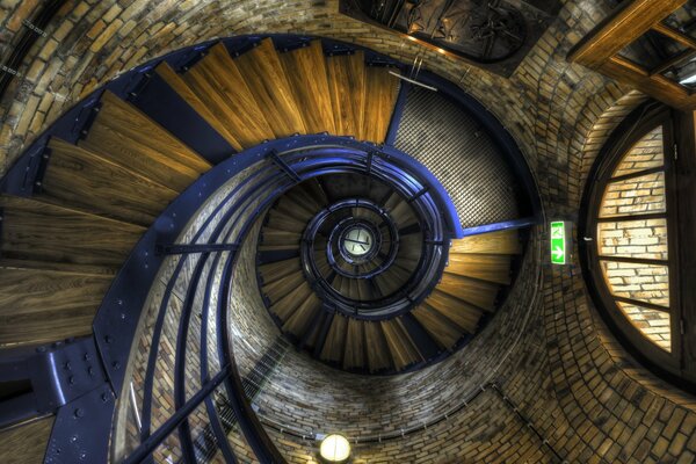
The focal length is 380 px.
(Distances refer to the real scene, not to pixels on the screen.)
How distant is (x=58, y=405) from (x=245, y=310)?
15.7 feet

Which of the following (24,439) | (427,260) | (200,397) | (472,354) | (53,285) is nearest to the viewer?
(24,439)

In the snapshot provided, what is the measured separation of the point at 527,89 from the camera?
3814mm

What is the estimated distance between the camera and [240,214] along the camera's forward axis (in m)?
4.25

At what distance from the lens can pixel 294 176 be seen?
4.52 meters

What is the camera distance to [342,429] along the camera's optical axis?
518 cm

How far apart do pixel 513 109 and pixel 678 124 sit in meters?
1.65

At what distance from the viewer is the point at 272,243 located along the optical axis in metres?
7.37

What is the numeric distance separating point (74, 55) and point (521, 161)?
15.0 feet

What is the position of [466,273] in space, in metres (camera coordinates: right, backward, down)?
(1.81, -5.85, 0.63)

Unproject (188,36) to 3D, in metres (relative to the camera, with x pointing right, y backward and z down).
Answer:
(-1.27, -3.06, -1.56)

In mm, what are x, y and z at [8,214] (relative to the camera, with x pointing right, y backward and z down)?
(-1483, -1676, -79)

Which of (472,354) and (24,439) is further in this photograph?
(472,354)

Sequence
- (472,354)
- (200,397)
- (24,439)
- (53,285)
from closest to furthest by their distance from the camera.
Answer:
(24,439) < (53,285) < (200,397) < (472,354)

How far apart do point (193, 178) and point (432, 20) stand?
8.08ft

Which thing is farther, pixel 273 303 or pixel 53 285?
pixel 273 303

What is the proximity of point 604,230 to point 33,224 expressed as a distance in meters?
4.40

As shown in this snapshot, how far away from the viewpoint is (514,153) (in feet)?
15.9

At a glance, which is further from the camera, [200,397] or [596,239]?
[596,239]

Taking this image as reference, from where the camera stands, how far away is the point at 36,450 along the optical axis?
1353 mm

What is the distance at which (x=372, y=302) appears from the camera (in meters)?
7.89

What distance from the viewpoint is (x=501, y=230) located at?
509 centimetres

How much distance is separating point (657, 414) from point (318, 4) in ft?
14.6
